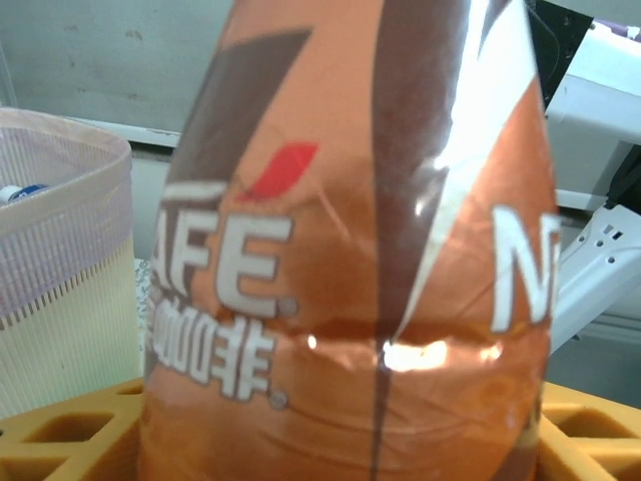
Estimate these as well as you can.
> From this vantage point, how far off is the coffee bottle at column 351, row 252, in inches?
2.1 inches
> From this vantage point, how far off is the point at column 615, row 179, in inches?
14.0 inches
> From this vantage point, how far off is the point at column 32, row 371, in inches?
13.5 inches
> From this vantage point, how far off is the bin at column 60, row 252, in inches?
12.7 inches
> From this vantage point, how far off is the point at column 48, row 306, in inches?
13.1 inches
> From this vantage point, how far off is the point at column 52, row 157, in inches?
17.9 inches
